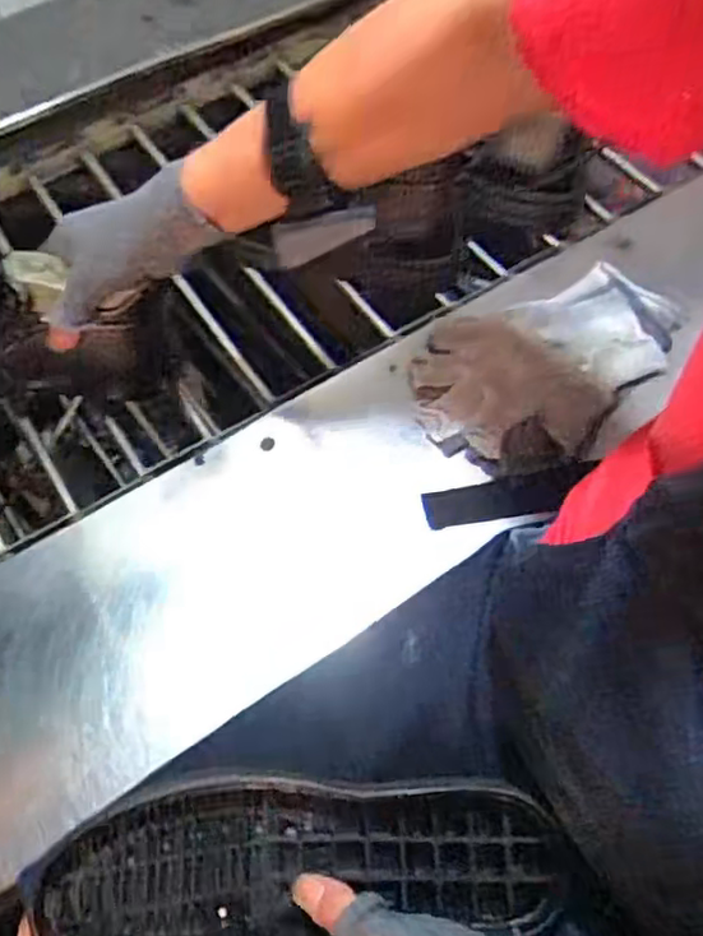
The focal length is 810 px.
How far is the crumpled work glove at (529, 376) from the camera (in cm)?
66.4
